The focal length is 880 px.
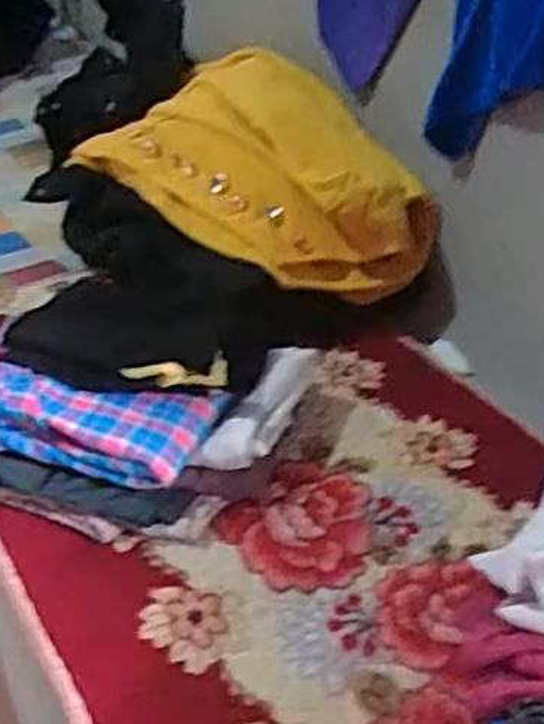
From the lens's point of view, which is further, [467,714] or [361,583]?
[361,583]

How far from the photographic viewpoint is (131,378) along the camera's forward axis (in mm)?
805

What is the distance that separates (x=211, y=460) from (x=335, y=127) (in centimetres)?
47.4

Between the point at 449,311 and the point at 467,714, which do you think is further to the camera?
the point at 449,311

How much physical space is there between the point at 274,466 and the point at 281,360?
107 mm

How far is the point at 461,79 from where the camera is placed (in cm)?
88.4

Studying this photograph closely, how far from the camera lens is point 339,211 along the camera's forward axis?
934 millimetres

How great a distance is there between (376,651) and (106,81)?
1.084 meters

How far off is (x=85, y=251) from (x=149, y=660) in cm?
64.6

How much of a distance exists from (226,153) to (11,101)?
93.7 cm

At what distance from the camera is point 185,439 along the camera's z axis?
0.779m

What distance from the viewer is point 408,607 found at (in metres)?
0.691

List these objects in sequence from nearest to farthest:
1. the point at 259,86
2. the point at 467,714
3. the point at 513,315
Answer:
the point at 467,714, the point at 513,315, the point at 259,86

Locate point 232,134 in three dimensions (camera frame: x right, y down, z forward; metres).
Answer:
(-0.046, -0.274, 1.080)

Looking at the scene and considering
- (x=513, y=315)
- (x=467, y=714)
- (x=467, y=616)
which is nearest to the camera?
(x=467, y=714)

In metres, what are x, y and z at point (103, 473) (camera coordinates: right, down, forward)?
(-0.144, 0.096, 0.766)

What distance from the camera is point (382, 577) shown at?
0.724 metres

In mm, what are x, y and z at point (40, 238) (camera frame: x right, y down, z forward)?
(-345, -185, 1370)

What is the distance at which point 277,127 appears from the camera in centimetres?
109.8

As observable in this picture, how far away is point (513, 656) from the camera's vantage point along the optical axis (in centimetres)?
58.9

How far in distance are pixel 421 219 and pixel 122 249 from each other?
0.396 meters

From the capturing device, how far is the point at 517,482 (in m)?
0.773
